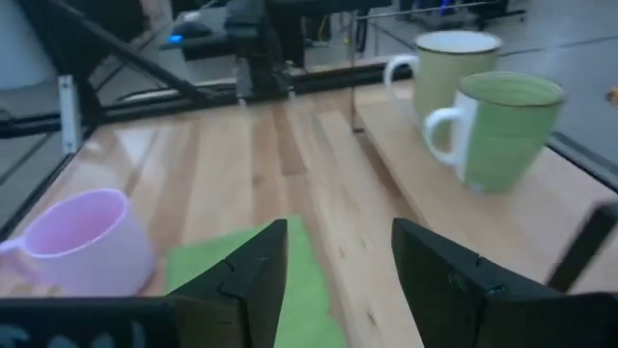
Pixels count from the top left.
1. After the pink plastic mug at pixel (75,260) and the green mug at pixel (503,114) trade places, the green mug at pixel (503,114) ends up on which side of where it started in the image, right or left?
left
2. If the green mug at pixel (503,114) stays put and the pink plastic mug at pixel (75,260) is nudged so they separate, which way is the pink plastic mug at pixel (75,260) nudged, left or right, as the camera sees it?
left
